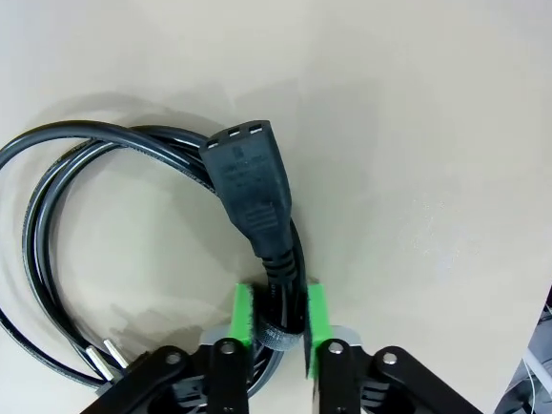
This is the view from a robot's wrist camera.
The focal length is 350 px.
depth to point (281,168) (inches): 4.2
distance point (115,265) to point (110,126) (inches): 2.7
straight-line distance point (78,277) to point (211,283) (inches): 2.7
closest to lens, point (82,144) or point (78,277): point (82,144)
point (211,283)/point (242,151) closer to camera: point (242,151)
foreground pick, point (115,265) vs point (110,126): point (110,126)
